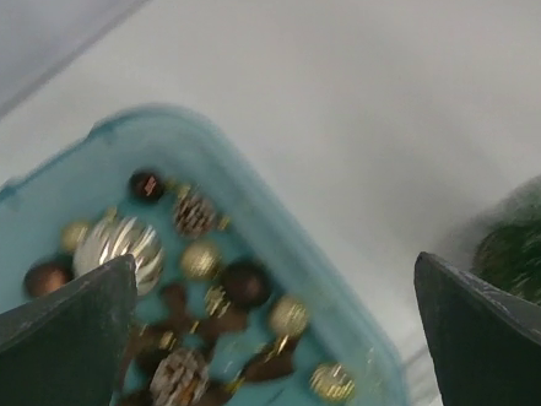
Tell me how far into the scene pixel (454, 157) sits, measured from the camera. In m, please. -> 0.493 meters.
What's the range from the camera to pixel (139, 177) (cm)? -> 46.1 centimeters.
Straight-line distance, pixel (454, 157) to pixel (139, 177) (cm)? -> 31.9 centimeters.
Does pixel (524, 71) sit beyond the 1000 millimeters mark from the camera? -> No.
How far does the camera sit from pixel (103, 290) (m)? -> 0.123 meters.
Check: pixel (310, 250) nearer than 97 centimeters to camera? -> Yes.
